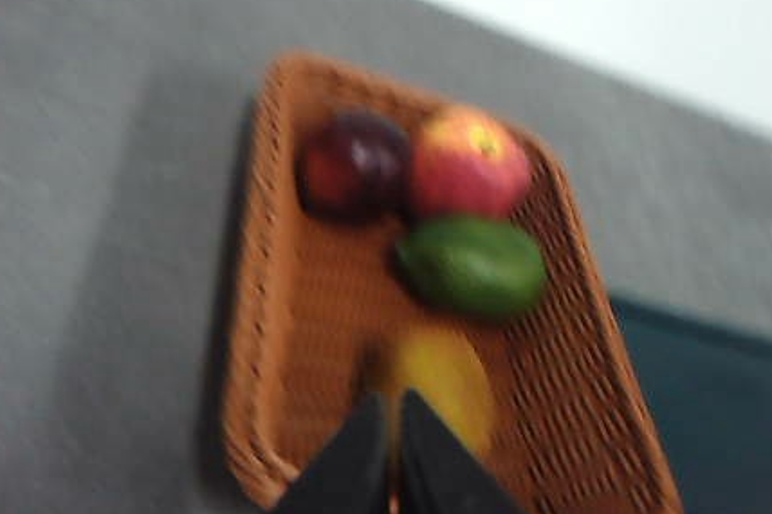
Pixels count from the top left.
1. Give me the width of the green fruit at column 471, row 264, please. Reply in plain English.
The span of the green fruit at column 471, row 264 from edge to edge is 50 millimeters.
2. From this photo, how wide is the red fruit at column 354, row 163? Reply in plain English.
To grasp the red fruit at column 354, row 163, the gripper must open about 56 millimeters.
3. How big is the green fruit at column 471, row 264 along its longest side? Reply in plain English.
Tip to tip, the green fruit at column 471, row 264 measures about 81 millimeters.
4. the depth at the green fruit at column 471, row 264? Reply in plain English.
The depth at the green fruit at column 471, row 264 is 415 millimeters.
